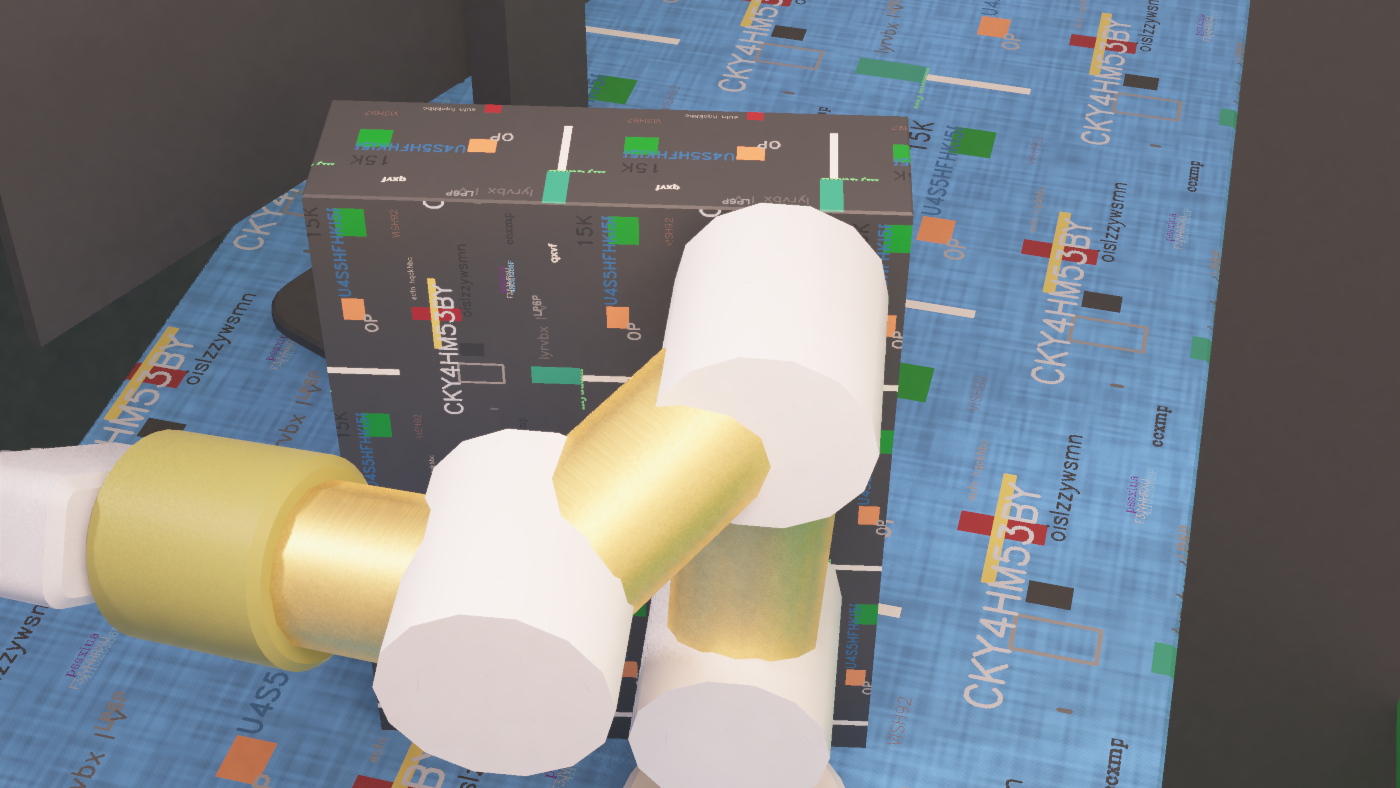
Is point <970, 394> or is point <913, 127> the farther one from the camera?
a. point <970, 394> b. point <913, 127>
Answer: b
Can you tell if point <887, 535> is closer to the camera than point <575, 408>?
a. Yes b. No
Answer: b
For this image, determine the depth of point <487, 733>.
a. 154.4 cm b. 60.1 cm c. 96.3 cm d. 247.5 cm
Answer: b
